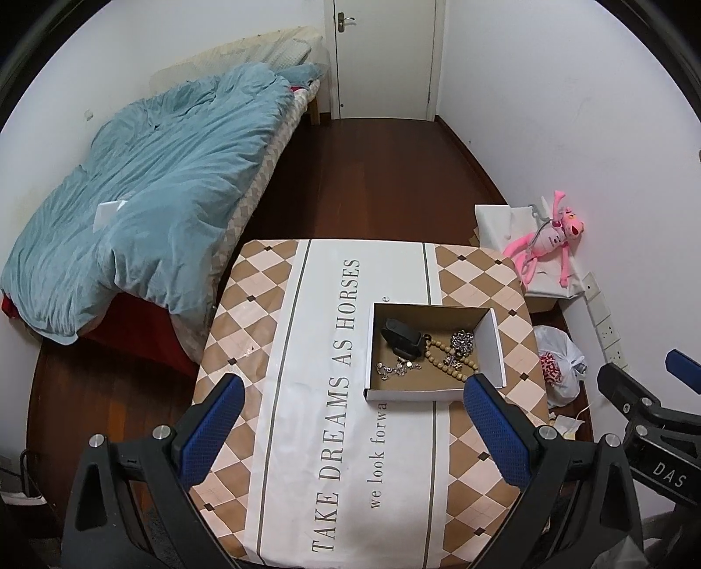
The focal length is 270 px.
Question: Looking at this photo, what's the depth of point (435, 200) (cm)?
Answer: 132.1

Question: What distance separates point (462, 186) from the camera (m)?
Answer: 1.408

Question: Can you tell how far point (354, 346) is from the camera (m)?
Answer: 0.403

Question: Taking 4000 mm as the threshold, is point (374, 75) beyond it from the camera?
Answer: No

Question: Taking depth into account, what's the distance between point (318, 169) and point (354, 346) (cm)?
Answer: 140.9

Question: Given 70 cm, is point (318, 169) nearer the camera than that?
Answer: No

